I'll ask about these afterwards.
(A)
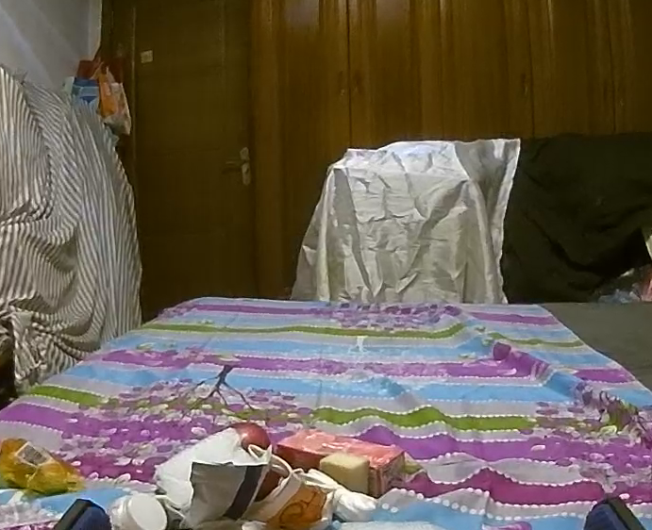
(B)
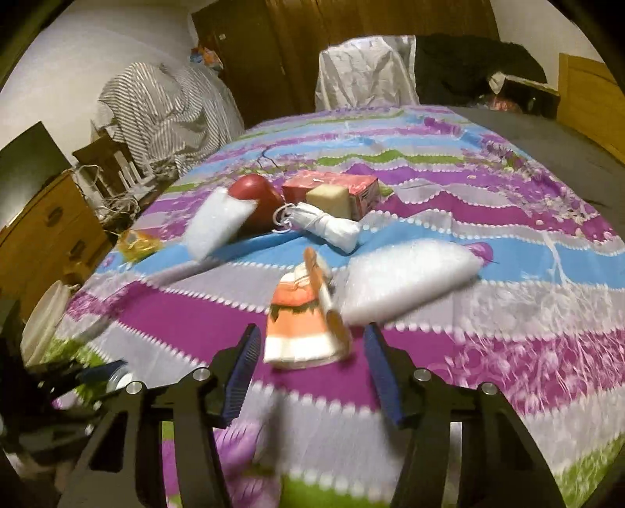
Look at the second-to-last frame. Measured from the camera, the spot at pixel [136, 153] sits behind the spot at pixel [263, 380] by 6.7ft.
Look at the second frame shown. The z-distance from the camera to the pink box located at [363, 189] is 0.9ft.
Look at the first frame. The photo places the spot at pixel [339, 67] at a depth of 7.6ft.
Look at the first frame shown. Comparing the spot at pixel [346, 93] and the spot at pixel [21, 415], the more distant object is the spot at pixel [346, 93].
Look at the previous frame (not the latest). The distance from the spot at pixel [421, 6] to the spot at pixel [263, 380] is 6.4ft.
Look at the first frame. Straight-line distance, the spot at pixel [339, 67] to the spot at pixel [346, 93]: 0.4ft.
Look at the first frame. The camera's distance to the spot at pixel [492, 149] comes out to 6.9ft.
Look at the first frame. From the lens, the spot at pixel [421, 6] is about 7.4ft away.
